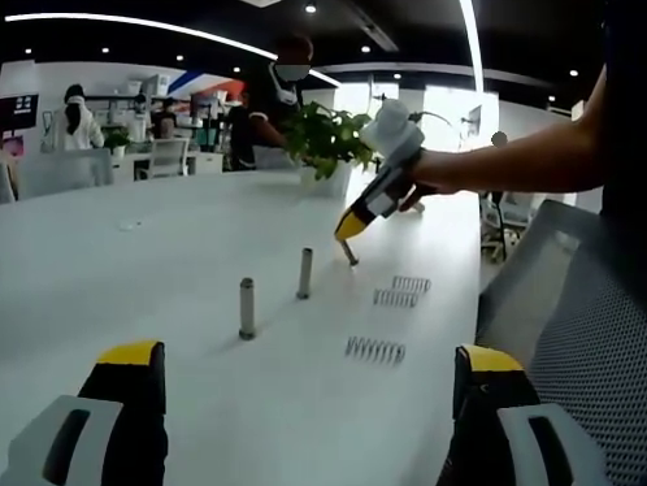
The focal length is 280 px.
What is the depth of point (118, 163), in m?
2.285
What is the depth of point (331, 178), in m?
0.926
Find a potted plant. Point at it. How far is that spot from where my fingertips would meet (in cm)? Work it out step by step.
Where the fingertips would meet: at (324, 349), depth ≈ 11.6 cm
Potted plant: at (324, 135), depth ≈ 85.7 cm
Forward = object depth − fingertip depth = 85.7 − 11.6 = 74.1 cm
Right of the fingertips ≈ 2.1 cm
Down from the fingertips ≈ -33.3 cm
Distance = √(forward² + right² + down²) = √(74.1² + 2.1² + (-33.3)²) = 81.3 cm
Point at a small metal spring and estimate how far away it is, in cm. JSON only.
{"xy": [361, 347], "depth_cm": 23.0}
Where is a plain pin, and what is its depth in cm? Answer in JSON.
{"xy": [303, 294], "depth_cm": 30.0}
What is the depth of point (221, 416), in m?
0.140
